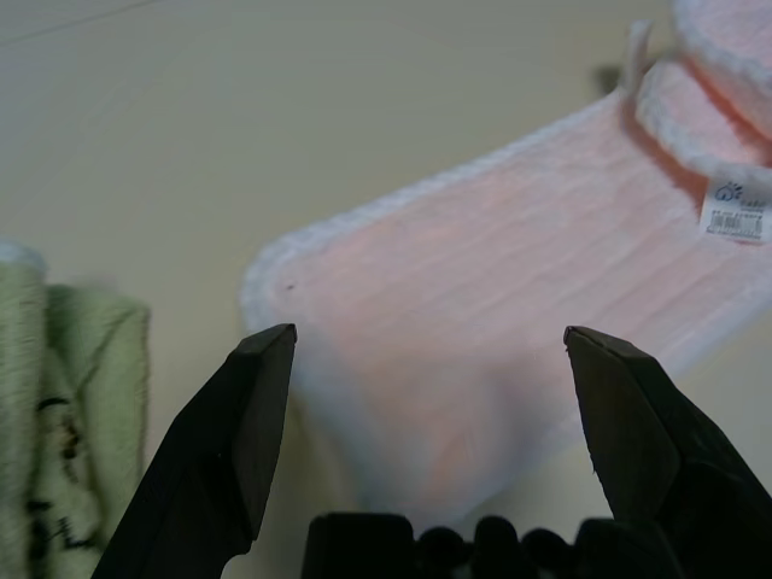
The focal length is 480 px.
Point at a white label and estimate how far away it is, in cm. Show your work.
Location: (732, 216)
Opposite edges: (733, 238), (744, 185)
Size in the image = sqrt((744 - 733)^2 + (238 - 185)^2) = 54 px
Real size ≈ 2.3 cm
Distance from the camera = focal length * real size / size in the image = 480 * 2.3 / 54 = 20.4 cm
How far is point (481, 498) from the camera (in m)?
0.179
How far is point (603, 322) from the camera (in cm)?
20.3
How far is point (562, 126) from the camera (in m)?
0.242
